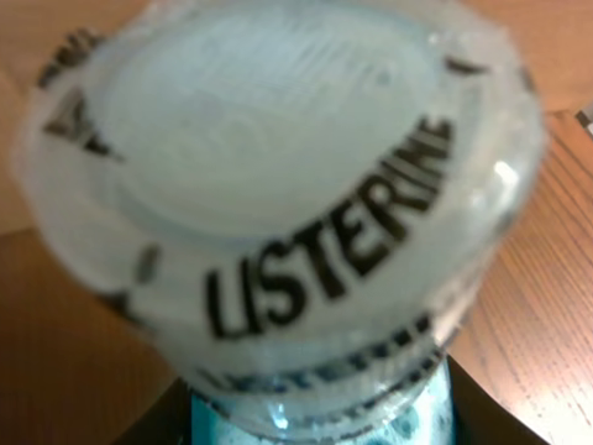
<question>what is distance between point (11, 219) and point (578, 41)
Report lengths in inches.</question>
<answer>15.1 inches</answer>
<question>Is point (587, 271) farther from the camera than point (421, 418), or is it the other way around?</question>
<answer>point (587, 271)</answer>
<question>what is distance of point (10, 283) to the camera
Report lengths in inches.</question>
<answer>9.5 inches</answer>
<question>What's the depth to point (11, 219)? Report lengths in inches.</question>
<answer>9.6 inches</answer>
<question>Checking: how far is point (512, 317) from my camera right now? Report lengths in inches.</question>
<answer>10.1 inches</answer>
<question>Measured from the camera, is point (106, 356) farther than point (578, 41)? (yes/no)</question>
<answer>no</answer>
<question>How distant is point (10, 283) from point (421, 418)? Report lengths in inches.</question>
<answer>10.2 inches</answer>
